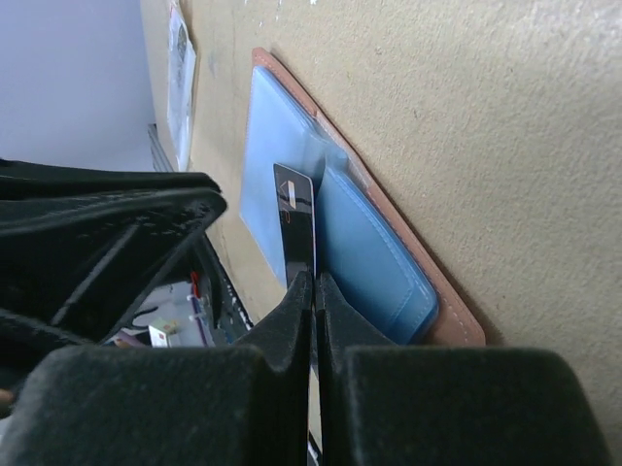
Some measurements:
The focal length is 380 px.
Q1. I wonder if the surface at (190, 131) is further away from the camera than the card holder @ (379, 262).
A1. yes

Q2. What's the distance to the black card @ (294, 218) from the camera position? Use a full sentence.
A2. The camera's distance to the black card @ (294, 218) comes out to 16.1 cm.

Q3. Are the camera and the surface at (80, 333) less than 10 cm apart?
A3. no

